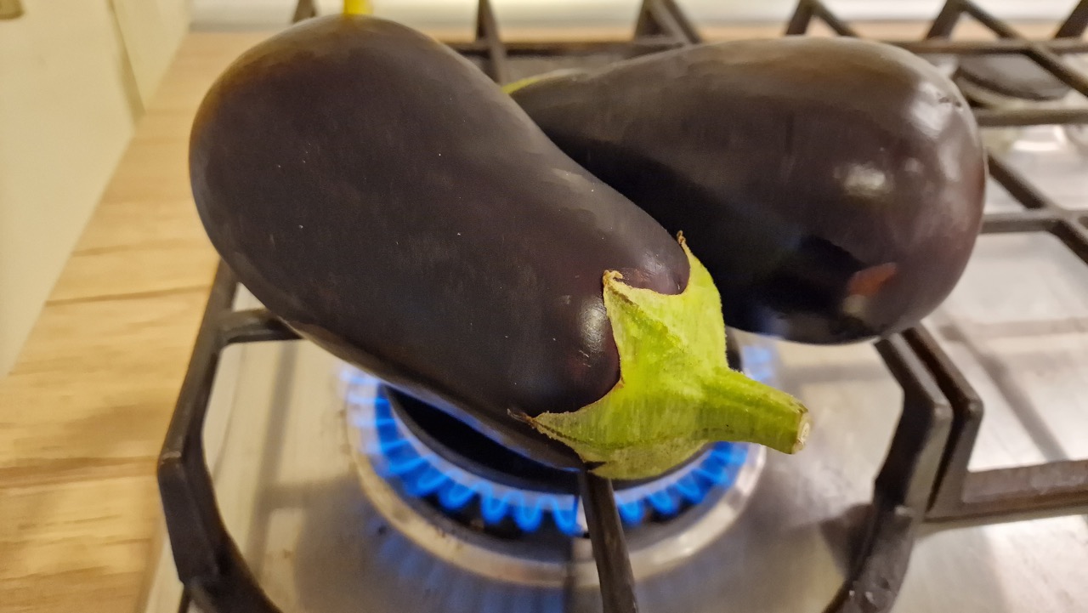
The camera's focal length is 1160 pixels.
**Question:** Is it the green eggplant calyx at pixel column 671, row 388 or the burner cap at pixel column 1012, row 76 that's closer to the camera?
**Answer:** the green eggplant calyx

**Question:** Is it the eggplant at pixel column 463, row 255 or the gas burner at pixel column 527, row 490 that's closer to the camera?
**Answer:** the eggplant

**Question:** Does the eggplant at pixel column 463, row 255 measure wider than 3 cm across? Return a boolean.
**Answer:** true

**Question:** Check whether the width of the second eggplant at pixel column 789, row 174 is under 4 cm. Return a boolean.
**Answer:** false

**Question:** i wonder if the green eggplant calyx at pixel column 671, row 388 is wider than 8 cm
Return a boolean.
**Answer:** false

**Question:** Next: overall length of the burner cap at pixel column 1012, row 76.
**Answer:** around 5.0 cm

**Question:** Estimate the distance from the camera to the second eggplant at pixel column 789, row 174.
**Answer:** around 30.6 cm

